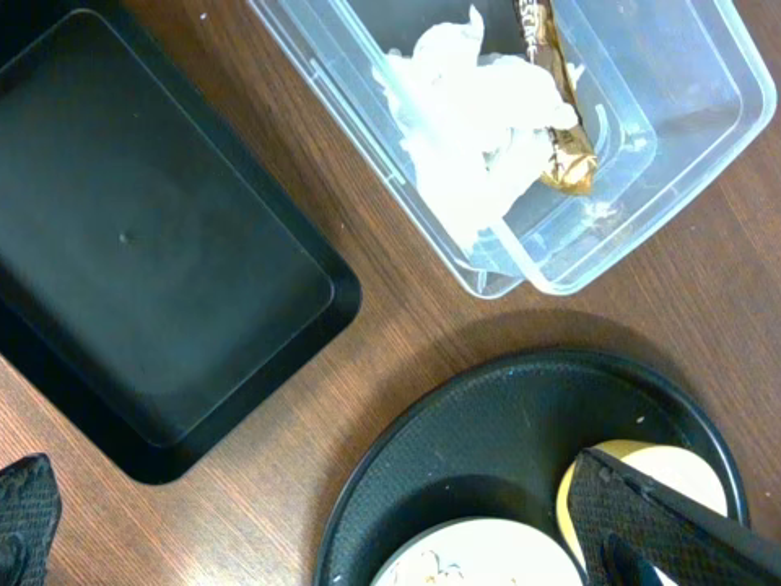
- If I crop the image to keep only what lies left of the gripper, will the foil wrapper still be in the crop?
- no
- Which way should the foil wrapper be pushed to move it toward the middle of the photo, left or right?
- left
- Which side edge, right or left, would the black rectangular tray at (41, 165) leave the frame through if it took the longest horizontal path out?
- right
